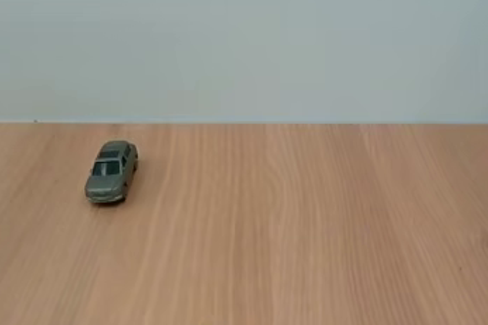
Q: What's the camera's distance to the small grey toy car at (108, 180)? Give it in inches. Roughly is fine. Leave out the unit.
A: 15
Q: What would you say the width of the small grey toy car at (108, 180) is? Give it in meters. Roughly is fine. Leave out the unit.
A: 0.03
